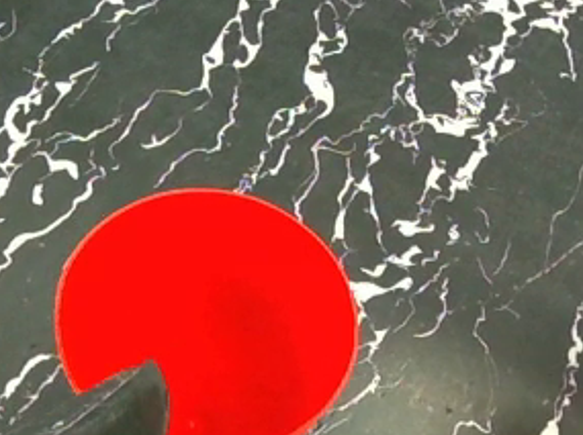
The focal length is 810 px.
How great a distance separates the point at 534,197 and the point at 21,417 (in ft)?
0.987

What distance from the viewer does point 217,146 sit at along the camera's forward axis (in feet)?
1.482

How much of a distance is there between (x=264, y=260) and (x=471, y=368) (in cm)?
19.3

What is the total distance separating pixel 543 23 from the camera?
53.7cm

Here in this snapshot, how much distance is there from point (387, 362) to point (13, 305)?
0.183 m

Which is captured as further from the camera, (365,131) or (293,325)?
(365,131)

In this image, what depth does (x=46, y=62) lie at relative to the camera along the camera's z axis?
46.2cm

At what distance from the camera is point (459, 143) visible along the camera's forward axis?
1.566ft

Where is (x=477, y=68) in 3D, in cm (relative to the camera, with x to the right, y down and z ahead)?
(11.9, -9.4, 50.8)

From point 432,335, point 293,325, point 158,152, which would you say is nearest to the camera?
point 293,325

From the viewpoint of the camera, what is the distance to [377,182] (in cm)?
45.5

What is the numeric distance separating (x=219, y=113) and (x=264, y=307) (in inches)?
8.52

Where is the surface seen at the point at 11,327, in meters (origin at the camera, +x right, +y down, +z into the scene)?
(-0.130, 0.052, 0.387)

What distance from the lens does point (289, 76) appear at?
0.483 metres

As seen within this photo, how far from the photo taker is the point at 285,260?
25.3 centimetres

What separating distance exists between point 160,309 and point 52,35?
255 millimetres

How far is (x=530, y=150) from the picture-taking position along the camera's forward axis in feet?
1.584

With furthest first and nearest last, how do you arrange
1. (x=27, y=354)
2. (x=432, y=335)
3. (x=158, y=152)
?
1. (x=158, y=152)
2. (x=432, y=335)
3. (x=27, y=354)

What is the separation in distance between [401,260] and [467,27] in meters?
0.181

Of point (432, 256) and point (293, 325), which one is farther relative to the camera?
point (432, 256)

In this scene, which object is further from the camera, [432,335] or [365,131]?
[365,131]

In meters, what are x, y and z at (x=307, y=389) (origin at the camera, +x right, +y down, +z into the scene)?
(0.005, 0.054, 0.252)

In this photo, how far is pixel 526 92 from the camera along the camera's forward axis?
0.505m
